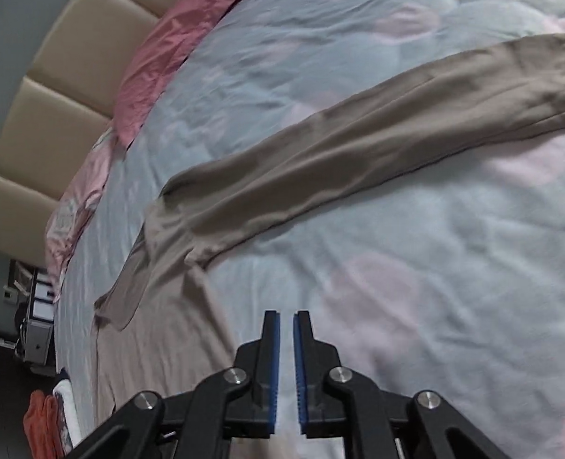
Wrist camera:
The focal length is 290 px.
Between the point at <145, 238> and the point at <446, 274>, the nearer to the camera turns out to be the point at <446, 274>.
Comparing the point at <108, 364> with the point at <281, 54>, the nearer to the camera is the point at <281, 54>.
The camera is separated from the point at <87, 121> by 95.5 centimeters.
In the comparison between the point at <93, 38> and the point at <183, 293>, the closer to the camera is the point at <183, 293>.
